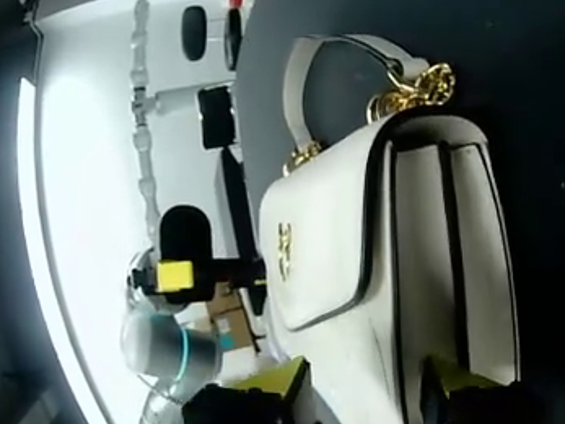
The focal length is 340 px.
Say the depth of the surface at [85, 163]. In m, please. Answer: 2.704 m
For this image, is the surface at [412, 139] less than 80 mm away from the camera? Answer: no
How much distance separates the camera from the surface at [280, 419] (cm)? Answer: 7.7 cm
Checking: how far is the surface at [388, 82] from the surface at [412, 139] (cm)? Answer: 7.1 cm
